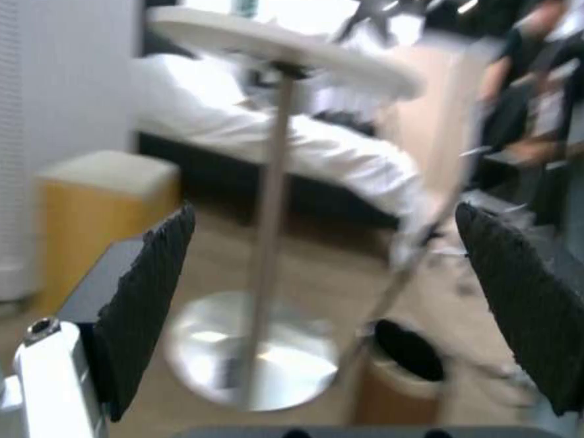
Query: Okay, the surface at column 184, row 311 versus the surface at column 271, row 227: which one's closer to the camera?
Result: The surface at column 271, row 227
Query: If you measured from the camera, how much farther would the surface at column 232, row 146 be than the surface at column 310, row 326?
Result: 71.5 centimetres
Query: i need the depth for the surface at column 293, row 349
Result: 106.5 centimetres
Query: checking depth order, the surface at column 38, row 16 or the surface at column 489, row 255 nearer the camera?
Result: The surface at column 489, row 255
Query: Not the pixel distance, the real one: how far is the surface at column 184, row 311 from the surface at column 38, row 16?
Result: 75.2 centimetres
